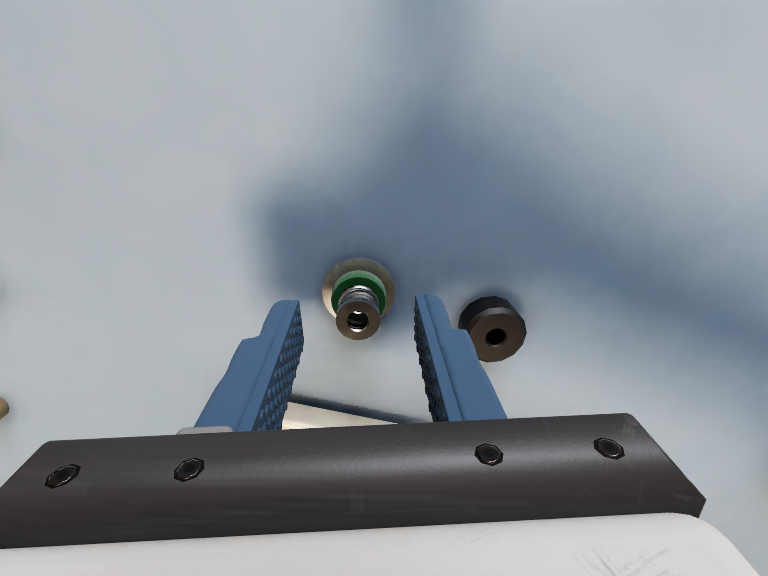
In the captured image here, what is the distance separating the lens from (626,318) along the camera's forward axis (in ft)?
0.666

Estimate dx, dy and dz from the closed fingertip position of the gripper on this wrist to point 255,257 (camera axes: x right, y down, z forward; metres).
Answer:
(-0.048, -0.027, 0.019)

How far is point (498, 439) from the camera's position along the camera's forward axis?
7.1cm

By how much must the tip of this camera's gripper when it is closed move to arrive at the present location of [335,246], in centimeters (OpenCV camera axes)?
(-1.2, -3.2, 1.9)

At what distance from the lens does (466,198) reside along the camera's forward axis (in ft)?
0.575

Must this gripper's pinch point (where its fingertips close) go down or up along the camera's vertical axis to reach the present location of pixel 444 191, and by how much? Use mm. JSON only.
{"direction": "up", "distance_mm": 55}

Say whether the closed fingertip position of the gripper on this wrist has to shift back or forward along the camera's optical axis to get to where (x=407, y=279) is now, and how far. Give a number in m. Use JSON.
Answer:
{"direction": "forward", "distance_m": 0.027}

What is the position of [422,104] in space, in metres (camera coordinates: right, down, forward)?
(0.015, -0.073, 0.159)

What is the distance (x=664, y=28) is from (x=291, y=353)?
0.607ft

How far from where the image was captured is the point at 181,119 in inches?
6.23

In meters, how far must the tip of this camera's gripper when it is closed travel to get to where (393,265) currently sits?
0.036

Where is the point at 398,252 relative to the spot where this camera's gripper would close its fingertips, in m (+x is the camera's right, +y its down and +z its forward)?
(0.017, -0.029, 0.021)

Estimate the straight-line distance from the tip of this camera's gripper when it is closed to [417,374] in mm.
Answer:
66

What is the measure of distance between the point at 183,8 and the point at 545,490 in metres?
0.183

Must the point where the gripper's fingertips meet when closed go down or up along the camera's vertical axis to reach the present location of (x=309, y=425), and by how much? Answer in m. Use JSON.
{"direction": "down", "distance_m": 0.056}

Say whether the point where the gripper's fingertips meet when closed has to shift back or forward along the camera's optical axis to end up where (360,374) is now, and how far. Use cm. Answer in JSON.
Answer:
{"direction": "forward", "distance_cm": 4.7}

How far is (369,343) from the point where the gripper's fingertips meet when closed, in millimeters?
43

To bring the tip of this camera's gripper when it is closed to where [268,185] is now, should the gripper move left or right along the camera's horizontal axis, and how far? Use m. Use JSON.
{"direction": "left", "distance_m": 0.039}

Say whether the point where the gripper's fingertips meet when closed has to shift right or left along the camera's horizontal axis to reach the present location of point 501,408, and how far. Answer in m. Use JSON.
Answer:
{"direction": "right", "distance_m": 0.039}

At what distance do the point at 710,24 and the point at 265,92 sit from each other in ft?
0.566
